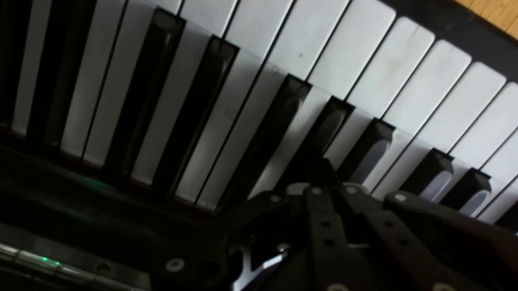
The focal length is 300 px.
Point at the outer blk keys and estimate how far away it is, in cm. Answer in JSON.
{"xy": [291, 105], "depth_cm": 15.2}
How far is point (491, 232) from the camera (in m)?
0.099
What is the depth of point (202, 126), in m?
0.166
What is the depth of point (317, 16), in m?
0.144
